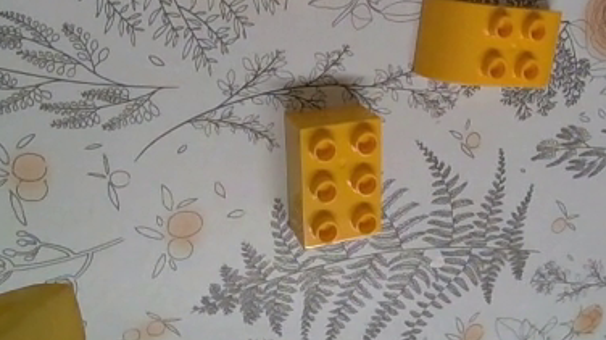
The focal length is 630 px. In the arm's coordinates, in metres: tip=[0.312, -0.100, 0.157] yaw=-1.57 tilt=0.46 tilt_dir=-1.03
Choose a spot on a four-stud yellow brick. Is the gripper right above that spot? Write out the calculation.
Four-stud yellow brick: at (473, 44)
Going straight down, the gripper lands at: (187, 97)
Error right in the image ~ 0.105 m
Error up in the image ~ 0.013 m
Image right, in the arm's axes = (cos(yaw), sin(yaw)) = (cos(-1.57), sin(-1.57)) = (0.001, -1.000)
Image up, in the arm's axes = (-sin(yaw), cos(yaw)) = (1.000, 0.001)
Move = error right * image right + error up * image up = 0.105 * (0.001, -1.000) + 0.013 * (1.000, 0.001) = (0.013, -0.105) m
Goal = tip + move = (0.312, -0.100) + (0.013, -0.105) = (0.325, -0.205) m
Length of the move = sqrt(0.013**2 + (-0.105)**2) = 0.106 m
Lined up (within 0.02 m)? 0.106 >= 0.02, so no
